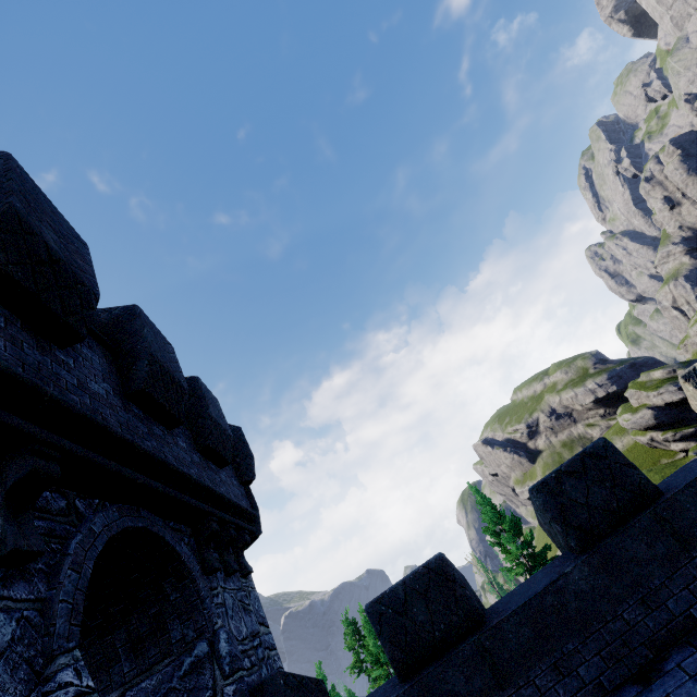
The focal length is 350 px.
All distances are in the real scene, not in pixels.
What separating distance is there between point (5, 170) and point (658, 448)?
65.4 m

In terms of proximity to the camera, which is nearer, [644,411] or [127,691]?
[127,691]

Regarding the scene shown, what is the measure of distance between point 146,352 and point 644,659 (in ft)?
24.1

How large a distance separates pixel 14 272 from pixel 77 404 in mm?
1410

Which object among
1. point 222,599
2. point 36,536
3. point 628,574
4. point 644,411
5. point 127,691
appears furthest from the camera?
point 644,411

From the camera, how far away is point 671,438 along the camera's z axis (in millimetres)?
44750

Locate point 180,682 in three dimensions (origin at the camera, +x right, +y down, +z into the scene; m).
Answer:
(-2.32, 4.59, 4.80)

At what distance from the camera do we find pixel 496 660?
162 inches

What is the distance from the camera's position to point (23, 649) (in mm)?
2488

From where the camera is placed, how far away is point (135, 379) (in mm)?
5113

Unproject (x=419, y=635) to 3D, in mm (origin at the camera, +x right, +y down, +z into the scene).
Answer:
(940, 3783, 4594)

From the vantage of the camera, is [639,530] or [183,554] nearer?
[639,530]

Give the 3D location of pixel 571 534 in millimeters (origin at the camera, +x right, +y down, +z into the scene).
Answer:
(2943, 2454, 4605)

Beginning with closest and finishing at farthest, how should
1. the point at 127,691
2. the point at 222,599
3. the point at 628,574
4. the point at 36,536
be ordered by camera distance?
1. the point at 36,536
2. the point at 628,574
3. the point at 127,691
4. the point at 222,599

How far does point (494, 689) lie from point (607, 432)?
243 ft

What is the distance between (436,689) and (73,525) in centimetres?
449

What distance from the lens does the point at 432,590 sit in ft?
15.6

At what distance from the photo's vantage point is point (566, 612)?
4137 mm

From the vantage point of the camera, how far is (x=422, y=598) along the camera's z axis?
4758 mm

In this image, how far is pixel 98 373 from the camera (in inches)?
180

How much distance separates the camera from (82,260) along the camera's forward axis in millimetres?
4383

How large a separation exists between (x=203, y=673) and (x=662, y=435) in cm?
5956

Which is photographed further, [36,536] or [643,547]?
[643,547]
